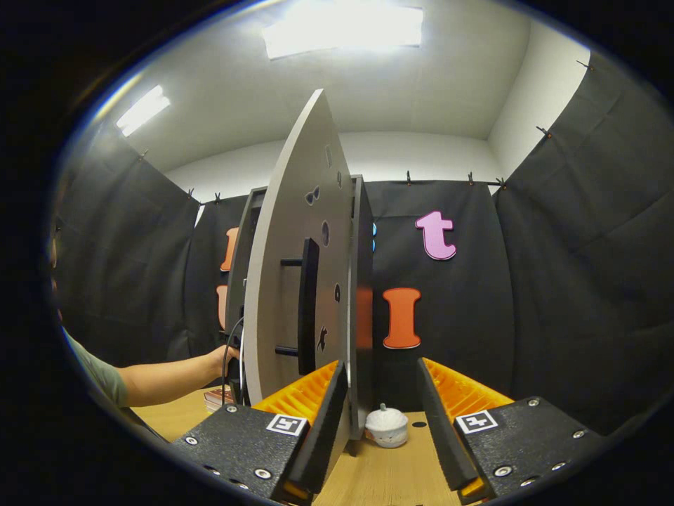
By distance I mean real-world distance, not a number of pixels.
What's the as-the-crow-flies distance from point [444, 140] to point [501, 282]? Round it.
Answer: about 1.8 m
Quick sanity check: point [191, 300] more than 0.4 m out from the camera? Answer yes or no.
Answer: yes
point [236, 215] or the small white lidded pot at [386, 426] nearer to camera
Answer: the small white lidded pot at [386, 426]
